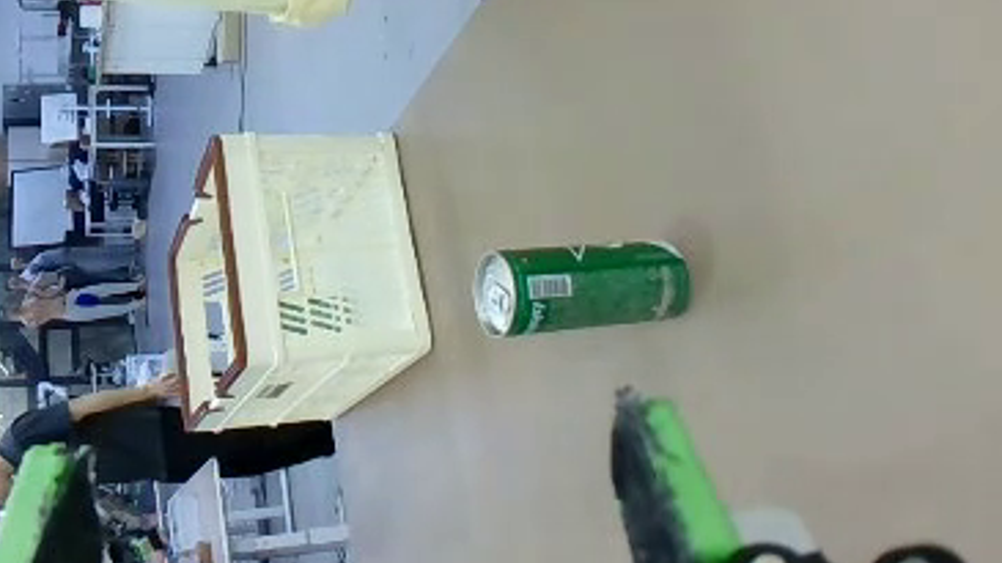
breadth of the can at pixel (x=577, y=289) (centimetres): 5
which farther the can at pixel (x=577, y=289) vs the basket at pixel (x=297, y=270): basket
